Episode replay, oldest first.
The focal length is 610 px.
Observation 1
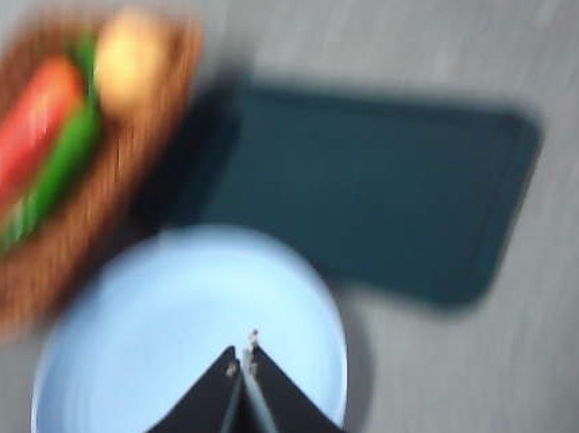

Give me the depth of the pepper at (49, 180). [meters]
~0.471 metres.

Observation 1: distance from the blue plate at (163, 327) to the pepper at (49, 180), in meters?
~0.161 metres.

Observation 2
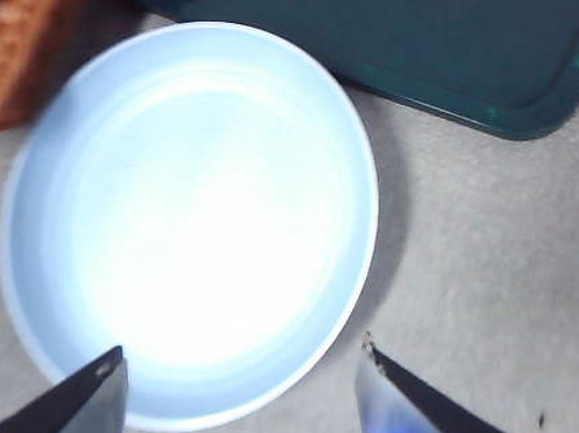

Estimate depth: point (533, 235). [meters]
~0.273 metres.

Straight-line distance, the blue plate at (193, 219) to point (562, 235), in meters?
~0.172 metres.

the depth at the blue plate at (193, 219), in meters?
~0.316 metres.

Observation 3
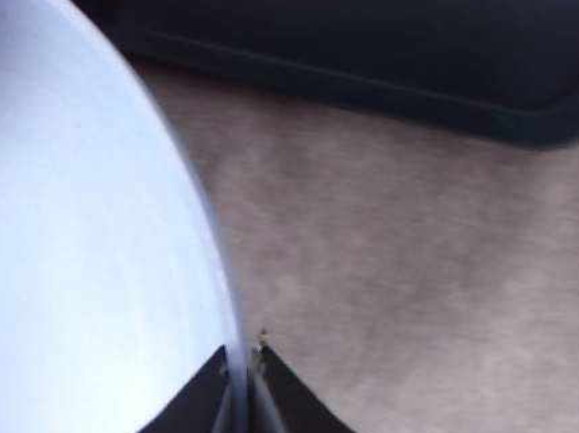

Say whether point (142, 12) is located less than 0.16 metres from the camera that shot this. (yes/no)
No.

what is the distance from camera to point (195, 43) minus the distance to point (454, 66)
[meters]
~0.036 metres.

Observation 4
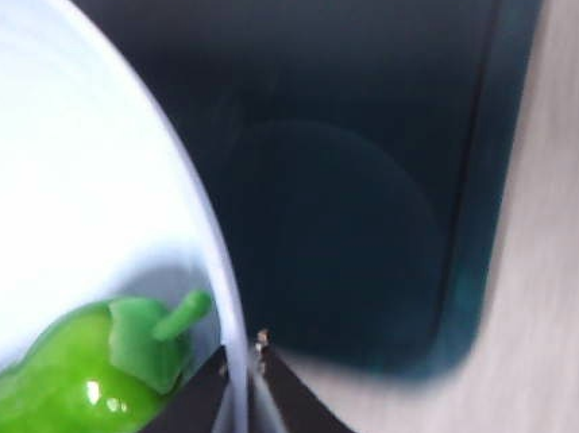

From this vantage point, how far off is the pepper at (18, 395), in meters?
~0.131 metres.

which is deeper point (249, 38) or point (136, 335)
Point (249, 38).

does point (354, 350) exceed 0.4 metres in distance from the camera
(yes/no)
No.

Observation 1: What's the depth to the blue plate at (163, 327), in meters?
~0.408 metres.

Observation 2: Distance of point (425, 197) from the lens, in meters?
~0.289 metres.

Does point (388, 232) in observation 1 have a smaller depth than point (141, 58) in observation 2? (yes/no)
No.

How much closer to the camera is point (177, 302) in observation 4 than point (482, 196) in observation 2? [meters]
0.137 metres.

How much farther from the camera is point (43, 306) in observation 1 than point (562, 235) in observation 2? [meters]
0.126 metres.

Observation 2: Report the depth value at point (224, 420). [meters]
~0.268 metres.

